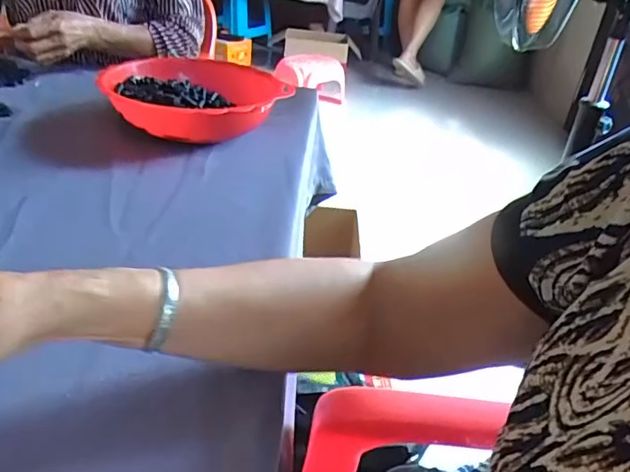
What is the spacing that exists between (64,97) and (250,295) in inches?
27.23

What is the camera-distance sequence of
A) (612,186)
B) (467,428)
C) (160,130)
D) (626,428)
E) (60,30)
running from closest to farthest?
(626,428) → (612,186) → (467,428) → (160,130) → (60,30)

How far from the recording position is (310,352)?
356mm

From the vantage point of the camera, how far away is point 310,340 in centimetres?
35.2

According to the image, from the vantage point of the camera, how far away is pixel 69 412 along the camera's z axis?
34.3cm

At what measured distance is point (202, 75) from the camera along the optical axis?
82.2 cm

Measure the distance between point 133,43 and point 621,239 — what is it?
0.895 m

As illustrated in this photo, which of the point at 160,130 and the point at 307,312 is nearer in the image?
the point at 307,312

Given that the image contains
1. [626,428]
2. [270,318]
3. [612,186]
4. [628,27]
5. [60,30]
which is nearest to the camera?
[626,428]

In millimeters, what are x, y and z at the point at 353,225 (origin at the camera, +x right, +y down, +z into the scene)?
(102, -28, 1355)

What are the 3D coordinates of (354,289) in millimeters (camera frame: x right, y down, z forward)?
(28, 37, 357)

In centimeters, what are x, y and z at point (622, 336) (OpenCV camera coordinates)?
(12.9, 4.2, 21.3)

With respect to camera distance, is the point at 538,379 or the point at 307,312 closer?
the point at 538,379

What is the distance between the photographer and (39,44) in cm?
81.1

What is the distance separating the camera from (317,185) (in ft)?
3.463

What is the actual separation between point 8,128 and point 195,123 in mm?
270

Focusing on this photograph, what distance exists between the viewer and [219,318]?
0.326 metres

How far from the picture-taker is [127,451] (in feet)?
1.063

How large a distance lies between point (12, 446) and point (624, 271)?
351 mm

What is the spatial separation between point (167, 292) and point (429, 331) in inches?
6.97

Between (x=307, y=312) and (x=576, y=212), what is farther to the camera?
(x=307, y=312)

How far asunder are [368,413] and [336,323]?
10.2 cm

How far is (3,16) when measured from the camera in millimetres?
964
